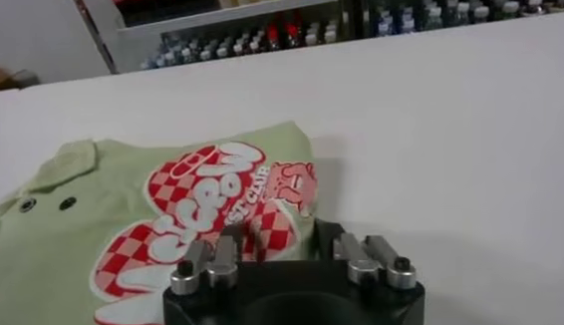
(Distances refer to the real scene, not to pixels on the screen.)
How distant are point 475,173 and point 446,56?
8.20 inches

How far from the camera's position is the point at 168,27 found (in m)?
1.277

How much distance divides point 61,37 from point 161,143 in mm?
2332

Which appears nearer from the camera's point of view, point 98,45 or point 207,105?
point 207,105

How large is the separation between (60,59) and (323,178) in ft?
8.574

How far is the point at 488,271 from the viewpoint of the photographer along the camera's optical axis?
0.621 ft

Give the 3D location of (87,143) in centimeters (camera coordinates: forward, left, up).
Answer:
(38.1, 23.0, 2.3)

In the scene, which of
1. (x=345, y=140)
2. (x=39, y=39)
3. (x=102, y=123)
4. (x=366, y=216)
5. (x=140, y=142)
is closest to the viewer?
(x=366, y=216)

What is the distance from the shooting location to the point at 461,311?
0.176m

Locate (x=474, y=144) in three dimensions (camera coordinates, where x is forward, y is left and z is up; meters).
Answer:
(0.272, -0.158, 0.015)

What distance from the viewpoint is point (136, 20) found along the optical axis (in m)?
1.309

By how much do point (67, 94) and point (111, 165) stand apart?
0.336m

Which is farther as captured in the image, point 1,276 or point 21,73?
point 21,73

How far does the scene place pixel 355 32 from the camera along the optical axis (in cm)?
110.1

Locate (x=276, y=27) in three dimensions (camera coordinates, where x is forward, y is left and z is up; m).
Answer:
(1.290, 0.023, 0.530)

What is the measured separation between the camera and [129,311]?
8.58 inches

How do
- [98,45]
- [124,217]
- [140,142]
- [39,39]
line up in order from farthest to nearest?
1. [39,39]
2. [98,45]
3. [140,142]
4. [124,217]

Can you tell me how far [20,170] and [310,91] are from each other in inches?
14.51

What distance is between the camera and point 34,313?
223 millimetres

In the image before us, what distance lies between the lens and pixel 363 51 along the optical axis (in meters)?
0.456

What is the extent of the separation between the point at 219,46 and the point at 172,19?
229 mm

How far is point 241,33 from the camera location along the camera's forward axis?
1450mm

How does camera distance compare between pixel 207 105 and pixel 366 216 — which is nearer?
pixel 366 216
